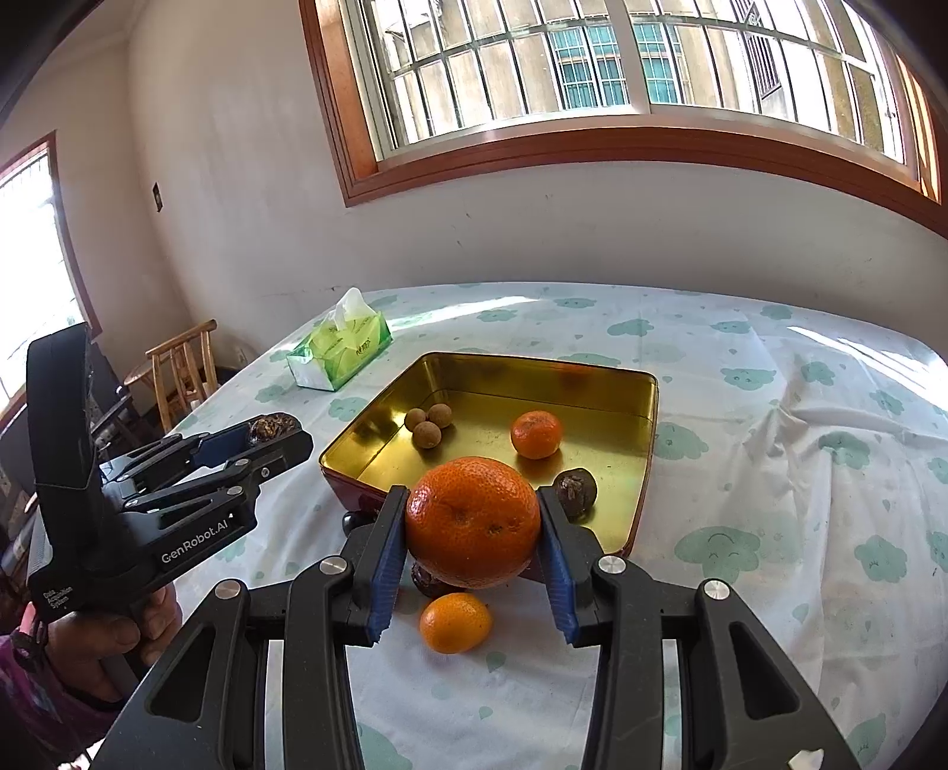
**In camera depth, does carrying the small dark round fruit at pixel (574, 487) to the large orange at pixel (472, 512) take it farther from the lens or closer to the lens?**
closer

**Is the width of the large orange at pixel (472, 512) small enough for fingers that open to 90 millimeters? Yes or no?**
yes

**To get to the small orange fruit at pixel (455, 621), what vertical direction in the photo does the small dark round fruit at pixel (574, 487) need to move in?**
down

**To reach where the dark wrinkled fruit at pixel (439, 592) sits, must the large orange at pixel (472, 512) move closer to the camera or farther from the camera?**
farther

**to bring the small orange fruit at pixel (455, 621) to the large orange at pixel (472, 512), closer to camera or farther from camera?**
closer

